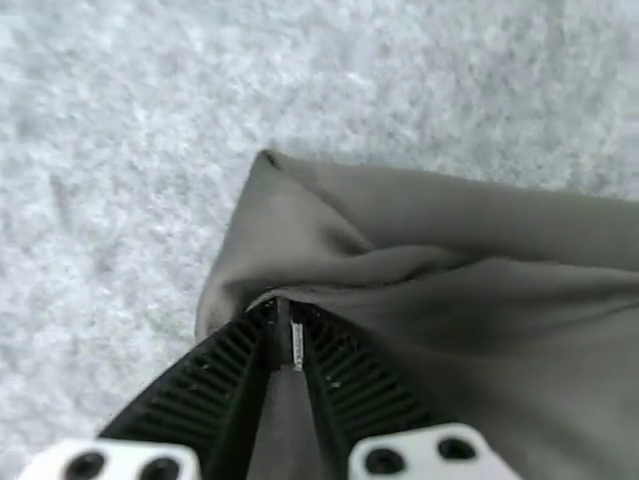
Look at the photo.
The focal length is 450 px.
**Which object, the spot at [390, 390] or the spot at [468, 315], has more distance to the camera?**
the spot at [468, 315]

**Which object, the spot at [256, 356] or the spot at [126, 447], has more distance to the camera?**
the spot at [256, 356]

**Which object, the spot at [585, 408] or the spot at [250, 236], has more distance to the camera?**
the spot at [585, 408]

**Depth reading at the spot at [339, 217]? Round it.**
0.11 m

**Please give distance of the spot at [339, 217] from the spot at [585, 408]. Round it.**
0.10 m

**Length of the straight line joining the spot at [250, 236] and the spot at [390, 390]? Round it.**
0.05 m

